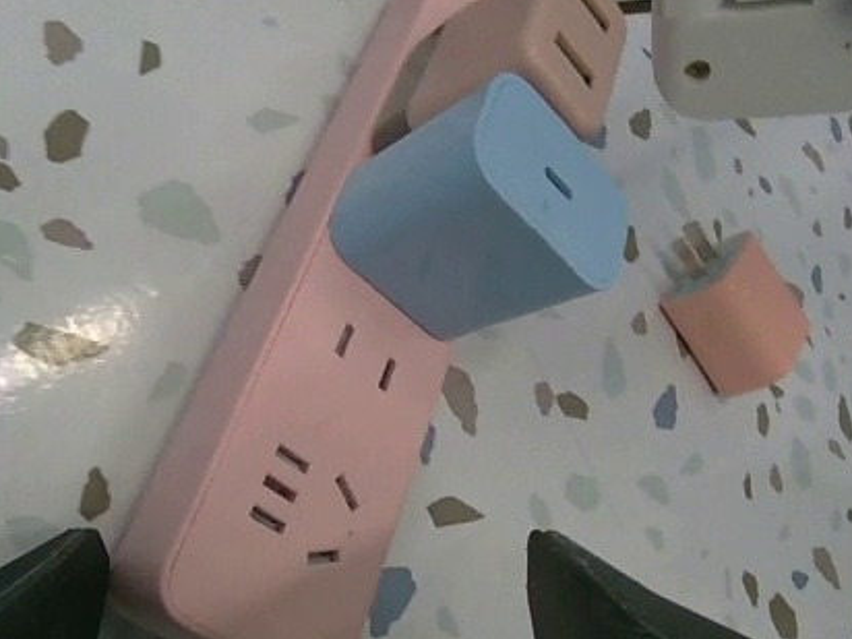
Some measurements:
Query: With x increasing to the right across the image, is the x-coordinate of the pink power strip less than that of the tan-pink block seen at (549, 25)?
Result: yes
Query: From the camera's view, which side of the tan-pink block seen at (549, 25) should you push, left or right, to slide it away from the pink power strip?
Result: left
